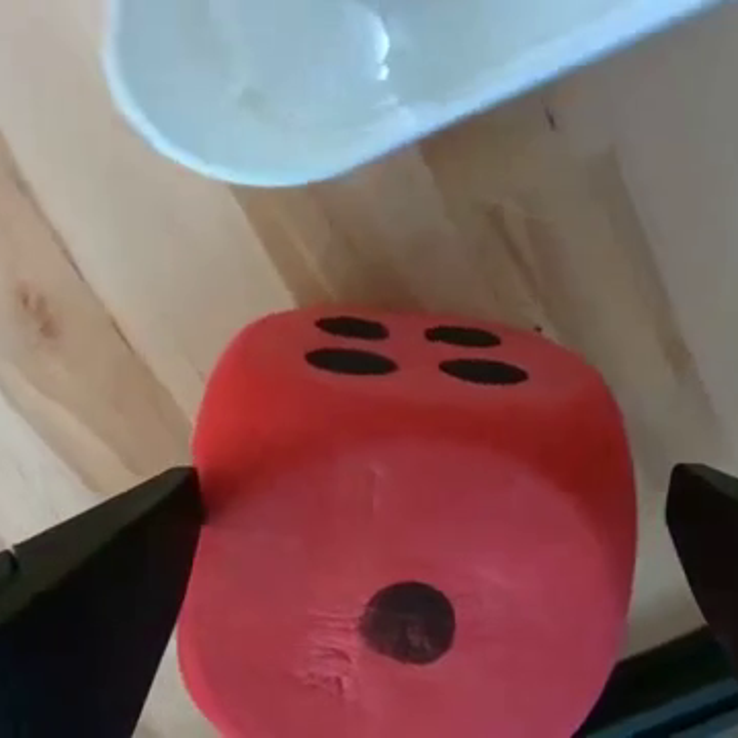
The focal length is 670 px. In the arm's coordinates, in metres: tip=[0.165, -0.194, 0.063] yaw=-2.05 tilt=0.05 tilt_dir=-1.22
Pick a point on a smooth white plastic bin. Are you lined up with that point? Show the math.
Smooth white plastic bin: pixel (275, 91)
Spot straight below the gripper: (439, 491)
Offset right in the image ≈ -0.031 m
Offset up in the image ≈ 0.068 m
Image right, in the arm's axes = (cos(yaw), sin(yaw)) = (cos(-2.05), sin(-2.05)) = (-0.461, -0.887)
Image up, in the arm's axes = (-sin(yaw), cos(yaw)) = (0.887, -0.461)
Move = offset right * image right + offset up * image up = -0.031 * (-0.461, -0.887) + 0.068 * (0.887, -0.461) = (0.075, -0.004) m
New position = tip + move = (0.165, -0.194) + (0.075, -0.004) = (0.240, -0.198) m
Length of the move = sqrt(0.075^2 + (-0.004)^2) = 0.075 m
Lined up (within 0.02 m)? 0.075 >= 0.02, so no
